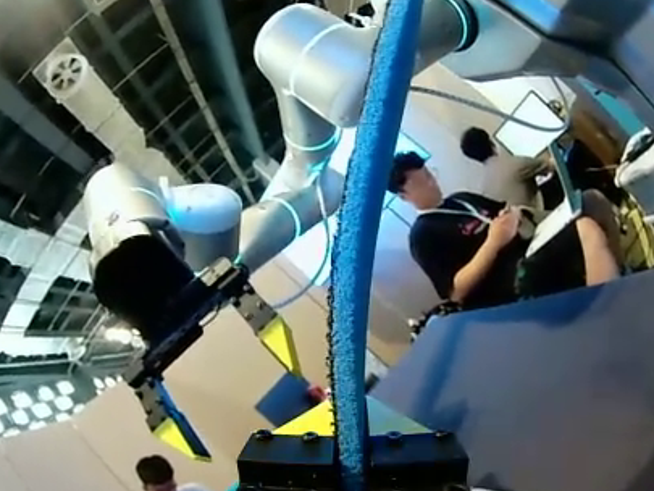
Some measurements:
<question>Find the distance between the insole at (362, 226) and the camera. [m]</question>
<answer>0.07 m</answer>
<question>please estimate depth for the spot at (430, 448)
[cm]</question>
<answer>7 cm</answer>
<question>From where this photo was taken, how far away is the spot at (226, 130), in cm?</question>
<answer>557 cm</answer>
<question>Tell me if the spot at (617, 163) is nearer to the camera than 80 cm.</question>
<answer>no</answer>
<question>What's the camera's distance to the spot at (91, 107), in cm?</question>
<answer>314 cm</answer>
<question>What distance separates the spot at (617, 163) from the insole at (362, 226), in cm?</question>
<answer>288 cm</answer>
